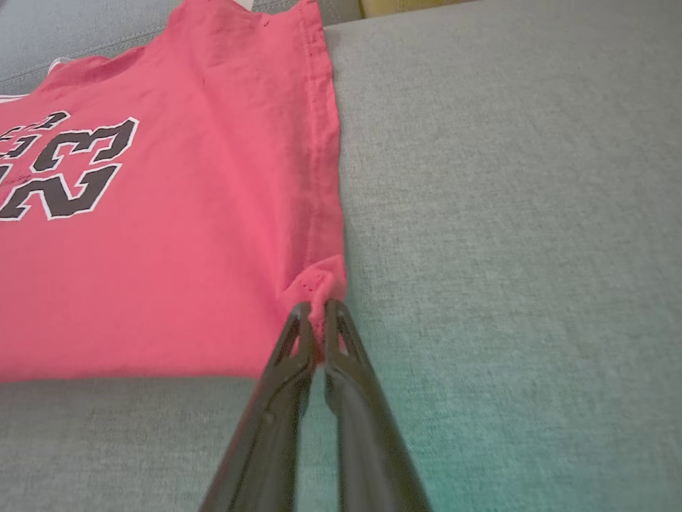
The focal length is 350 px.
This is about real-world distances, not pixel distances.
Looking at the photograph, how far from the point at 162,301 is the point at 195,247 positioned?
0.029 metres

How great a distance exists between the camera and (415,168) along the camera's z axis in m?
0.186

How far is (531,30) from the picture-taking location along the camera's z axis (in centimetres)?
25.5

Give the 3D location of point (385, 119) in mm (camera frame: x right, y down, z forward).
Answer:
(25, -78, 209)

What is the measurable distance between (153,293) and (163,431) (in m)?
0.059

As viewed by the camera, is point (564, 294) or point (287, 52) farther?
point (287, 52)

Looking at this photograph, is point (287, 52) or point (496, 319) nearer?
point (496, 319)

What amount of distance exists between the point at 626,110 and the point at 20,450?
339 mm

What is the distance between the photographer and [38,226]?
18.1cm

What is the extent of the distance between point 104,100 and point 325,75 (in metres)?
0.170

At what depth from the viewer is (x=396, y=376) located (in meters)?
0.134

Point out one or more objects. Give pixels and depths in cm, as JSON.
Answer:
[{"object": "red jersey", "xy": [94, 235], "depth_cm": 17.3}]

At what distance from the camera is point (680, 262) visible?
0.150m

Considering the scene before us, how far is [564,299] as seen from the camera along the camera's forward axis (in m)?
0.145

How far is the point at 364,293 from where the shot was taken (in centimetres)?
15.2

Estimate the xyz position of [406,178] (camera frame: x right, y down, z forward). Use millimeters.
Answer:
(32, -39, 183)

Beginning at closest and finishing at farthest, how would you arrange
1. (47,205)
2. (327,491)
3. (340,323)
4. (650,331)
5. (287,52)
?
(340,323) → (327,491) → (650,331) → (47,205) → (287,52)

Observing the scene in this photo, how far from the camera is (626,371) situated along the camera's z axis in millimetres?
130
